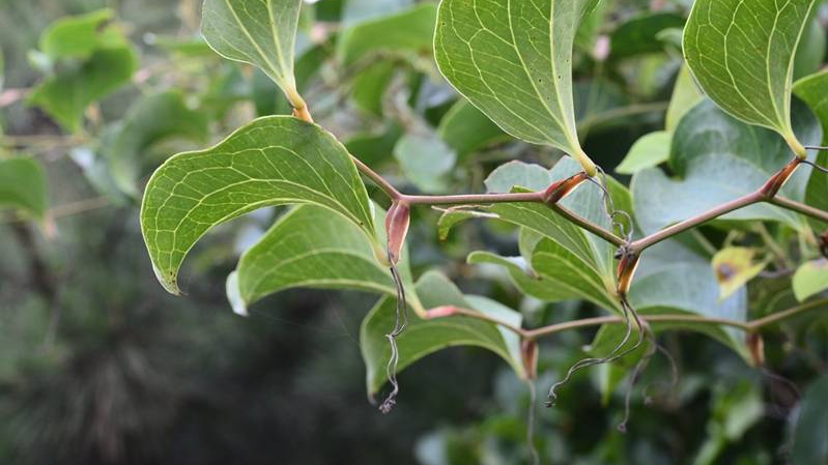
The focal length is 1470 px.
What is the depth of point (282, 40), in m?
0.34
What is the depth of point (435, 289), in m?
0.41
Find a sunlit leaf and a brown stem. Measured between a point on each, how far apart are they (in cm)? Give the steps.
Sunlit leaf: at (526, 10), depth ≈ 32.4 cm
Brown stem: at (721, 208), depth ≈ 33.8 cm
Difference in the image plane ≈ 6.3 cm
Depth difference = 33.8 - 32.4 = 1.4 cm
Straight-line distance = sqrt(difference in the image plane^2 + depth difference^2) = sqrt(6.3^2 + 1.4^2) = 6.5 cm
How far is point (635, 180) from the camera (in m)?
0.40
